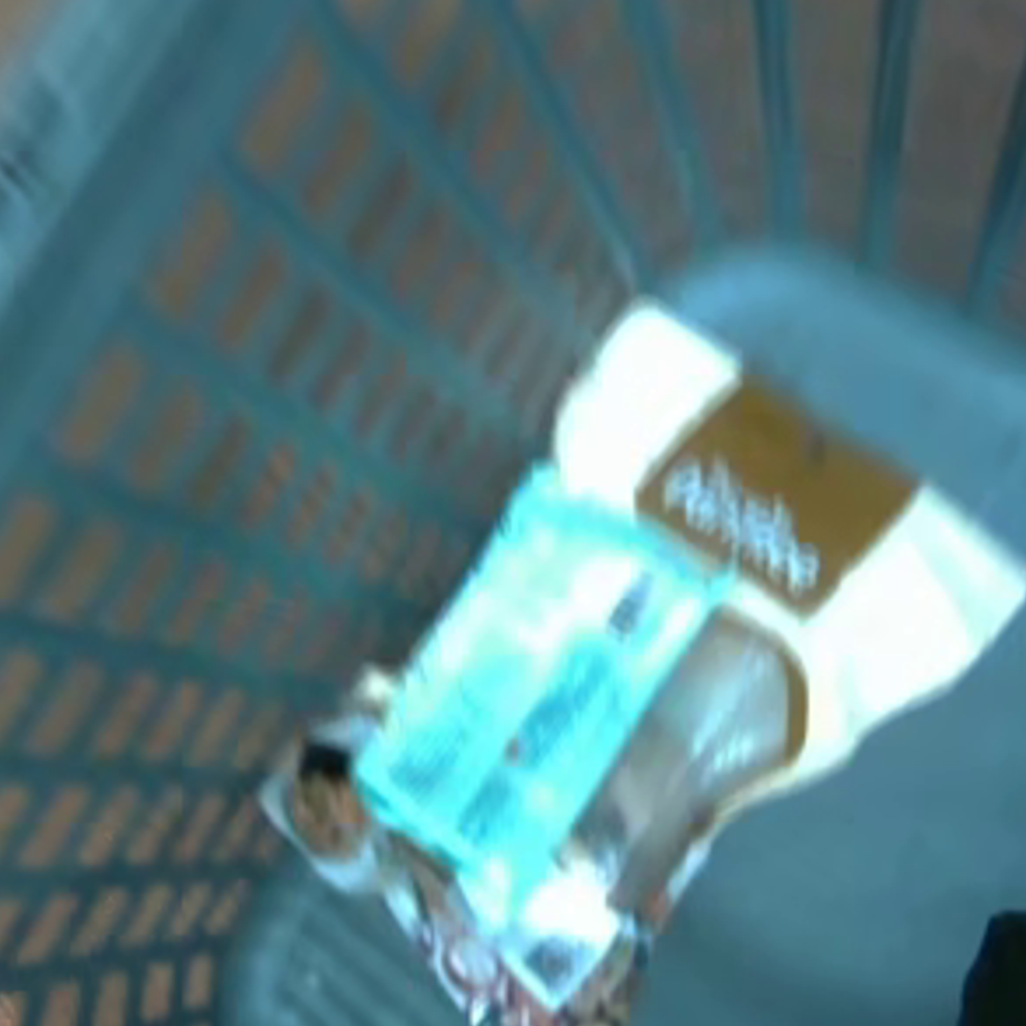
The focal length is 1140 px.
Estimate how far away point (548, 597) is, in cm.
35.7
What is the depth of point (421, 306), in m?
0.30
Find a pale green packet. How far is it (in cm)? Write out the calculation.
Position in the image: (583, 607)
Edge pixels: (429, 850), (633, 523)
Size in pixels = sqrt((633 - 429)^2 + (850 - 523)^2) = 385 px
Actual size: about 11.9 cm
Distance from the camera = focal length * actual size / size in pixels = 1140 * 11.9 / 385 = 35.2 cm
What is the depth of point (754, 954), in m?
0.36
